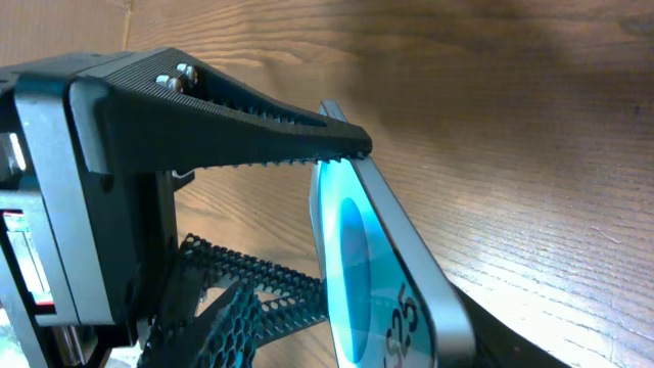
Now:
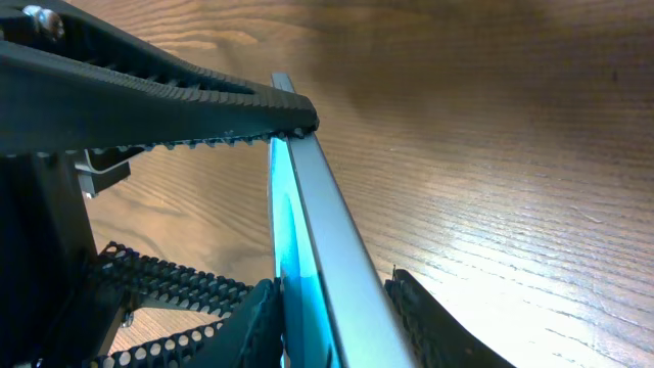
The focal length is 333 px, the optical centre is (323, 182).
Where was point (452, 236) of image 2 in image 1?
[478, 249]
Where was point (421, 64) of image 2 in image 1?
[455, 91]
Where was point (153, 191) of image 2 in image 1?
[196, 194]
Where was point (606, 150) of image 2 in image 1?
[627, 177]
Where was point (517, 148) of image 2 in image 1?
[543, 171]
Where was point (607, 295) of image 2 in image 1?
[625, 312]
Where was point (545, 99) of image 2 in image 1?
[570, 128]
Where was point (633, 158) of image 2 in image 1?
[652, 186]
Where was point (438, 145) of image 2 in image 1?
[468, 165]
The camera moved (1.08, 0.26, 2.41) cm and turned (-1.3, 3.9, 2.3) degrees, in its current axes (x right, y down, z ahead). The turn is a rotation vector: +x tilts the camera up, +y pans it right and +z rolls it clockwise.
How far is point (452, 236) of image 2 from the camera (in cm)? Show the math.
Match in image 1: (478, 249)
Lens distortion: small
Without the rotation = (478, 249) rotated by (1.3, -3.9, -2.3) degrees = (453, 234)
Disparity in y = 234 - 236 = -2 px, too small to triangulate
Estimated depth ~ 19.8 cm
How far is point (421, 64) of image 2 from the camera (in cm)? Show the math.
Match in image 1: (455, 91)
Lens distortion: small
Without the rotation = (455, 91) rotated by (1.3, -3.9, -2.3) degrees = (426, 80)
Disparity in y = 80 - 64 = 16 px
Pixels from centre = 80 - 182 = -102 px
Depth = (focal length * move down - pixels from centre * move ahead) / disparity = (333 * 0.26 - (-102) * 2.41) / 16 = (86.58 - (-245.82)) / 16 = 332.4 / 16 = 20.8 cm
